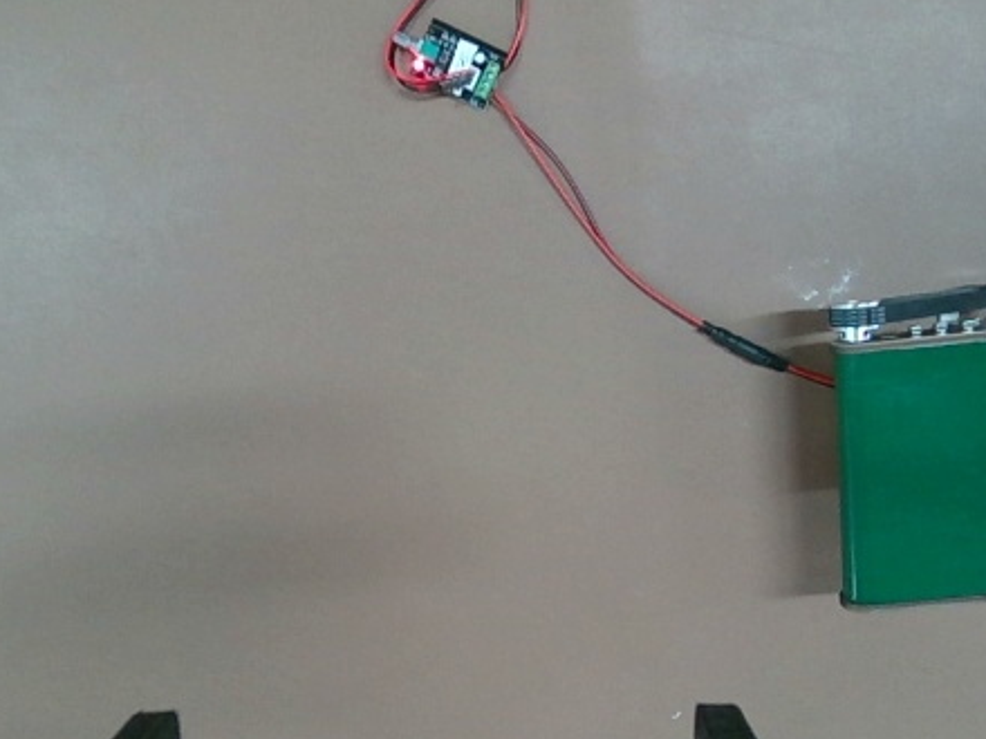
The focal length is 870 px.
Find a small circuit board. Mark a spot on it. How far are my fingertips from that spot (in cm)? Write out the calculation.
Where the fingertips would meet: pixel (443, 727), depth ≈ 16.4 cm
Small circuit board: pixel (458, 59), depth ≈ 50.6 cm
Forward = object depth − fingertip depth = 50.6 − 16.4 = 34.2 cm
Right of the fingertips ≈ -1.3 cm
Down from the fingertips ≈ -26.1 cm
Total distance = √(forward² + right² + down²) = √(34.2² + (-1.3)² + (-26.1)²) = 43.0 cm
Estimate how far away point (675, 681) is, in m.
0.588
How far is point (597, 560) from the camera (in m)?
0.574
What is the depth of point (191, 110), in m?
0.525
